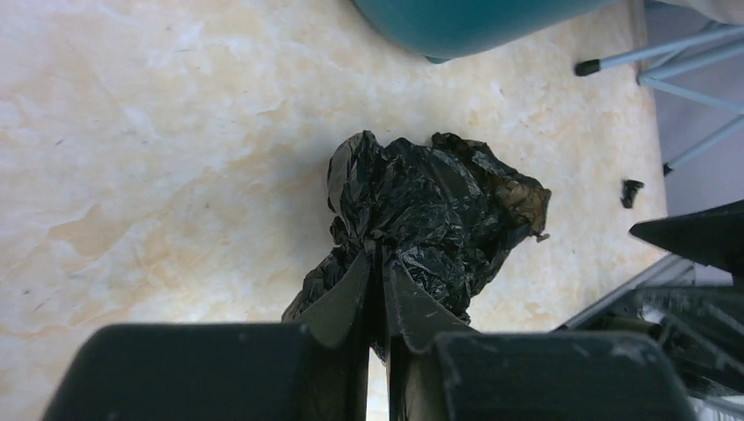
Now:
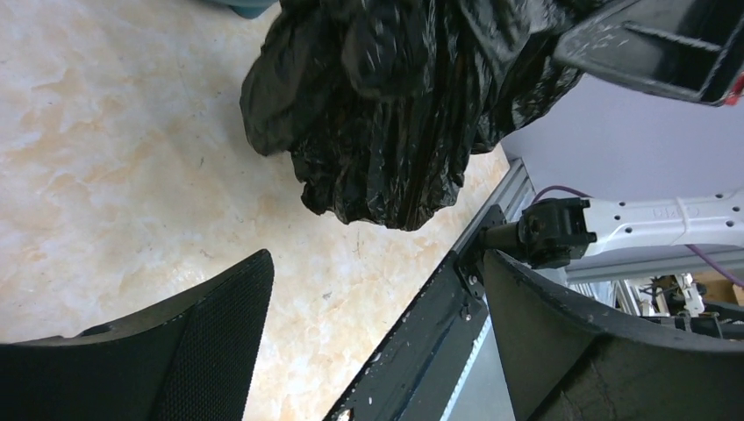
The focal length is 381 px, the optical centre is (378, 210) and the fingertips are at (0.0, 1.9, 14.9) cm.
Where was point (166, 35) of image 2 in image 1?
[361, 75]
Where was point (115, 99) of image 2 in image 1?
[308, 128]
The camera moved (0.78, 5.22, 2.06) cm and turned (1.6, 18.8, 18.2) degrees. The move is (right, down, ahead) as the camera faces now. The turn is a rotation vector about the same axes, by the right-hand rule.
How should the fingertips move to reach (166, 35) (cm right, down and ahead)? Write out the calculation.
Same point in image 1: (361, 75)
Lens distortion: small
Corrected for the turn = (361, 75) rotated by (-1.6, -18.8, -18.2) degrees = (187, 109)
Disparity in y = 109 - 35 = 74 px
Pixels from centre = 109 - 210 = -101 px
Depth = (focal length · move down - pixels from centre · move ahead) / disparity = (381 · 5.22 - (-101) · 2.06) / 74 = (1988.82 - (-208.06)) / 74 = 2196.88 / 74 = 29.7 cm
Right of the camera ≈ -16.8 cm
Down from the camera ≈ -13.9 cm
Offset = (right, down, depth) - fingertips = (-16.8, -13.9, 29.7) - (0.0, 1.9, 14.9) = (-16.8, -15.8, 14.8) cm
Would closing now pinch that exact spot? no
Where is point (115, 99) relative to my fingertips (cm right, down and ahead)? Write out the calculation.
Same point in image 1: (308, 128)
Lens distortion: small
Corrected for the turn = (308, 128) rotated by (-1.6, -18.8, -18.2) degrees = (143, 179)
Disparity in y = 179 - 99 = 80 px
Pixels from centre = 179 - 210 = -31 px
Depth = (focal length · move down - pixels from centre · move ahead) / disparity = (381 · 5.22 - (-31) · 2.06) / 80 = (1988.82 - (-63.86)) / 80 = 2052.68 / 80 = 25.7 cm
Right of the camera ≈ -18.1 cm
Down from the camera ≈ -7.6 cm
Offset = (right, down, depth) - fingertips = (-18.1, -7.6, 25.7) - (0.0, 1.9, 14.9) = (-18.1, -9.5, 10.8) cm
Would closing now pinch that exact spot? no
